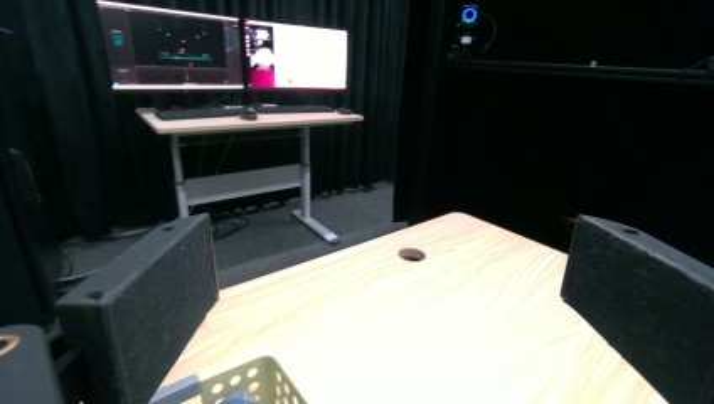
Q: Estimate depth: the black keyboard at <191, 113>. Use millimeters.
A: Approx. 1696 millimeters
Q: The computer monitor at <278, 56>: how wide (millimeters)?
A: Approx. 332 millimeters
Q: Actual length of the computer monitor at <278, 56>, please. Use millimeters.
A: Approx. 604 millimeters
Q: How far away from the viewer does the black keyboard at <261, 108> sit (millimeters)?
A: Approx. 1995 millimeters
